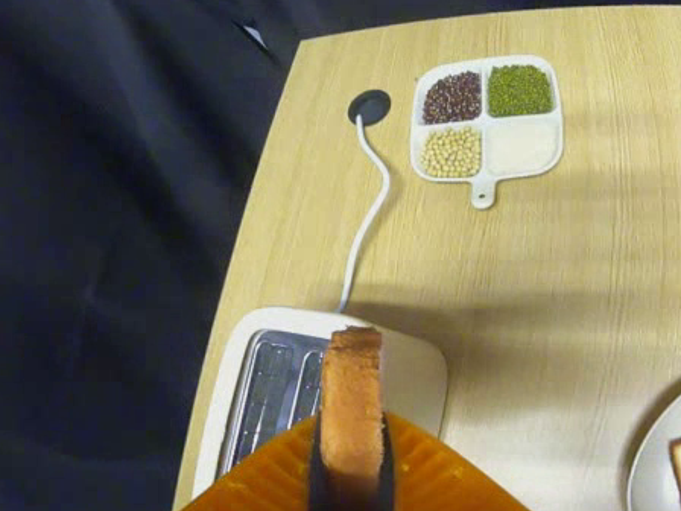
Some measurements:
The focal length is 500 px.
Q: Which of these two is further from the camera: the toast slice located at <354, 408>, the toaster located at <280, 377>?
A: The toaster
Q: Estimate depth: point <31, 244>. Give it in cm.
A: 67.8 centimetres
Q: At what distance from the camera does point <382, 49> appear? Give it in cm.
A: 59.0 centimetres
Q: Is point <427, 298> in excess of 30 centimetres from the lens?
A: Yes
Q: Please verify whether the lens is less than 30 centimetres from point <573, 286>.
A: No
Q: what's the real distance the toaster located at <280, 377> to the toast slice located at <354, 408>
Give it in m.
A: 0.201 metres
